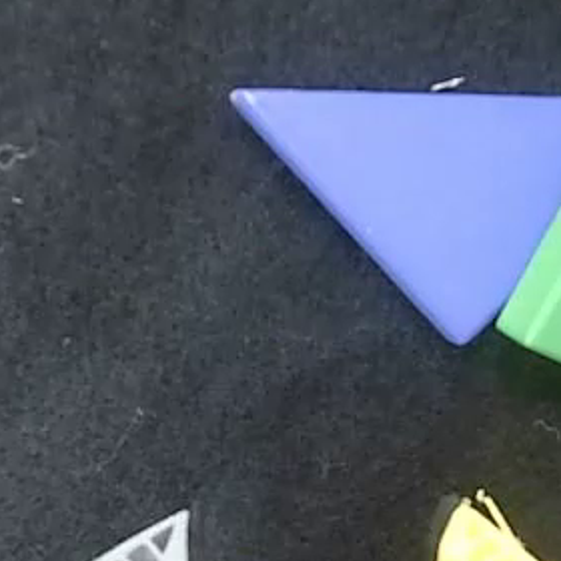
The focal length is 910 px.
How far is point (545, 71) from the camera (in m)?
0.129
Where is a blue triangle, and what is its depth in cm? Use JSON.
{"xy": [449, 185], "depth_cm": 12.7}
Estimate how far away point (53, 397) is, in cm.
13.9
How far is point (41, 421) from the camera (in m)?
0.139
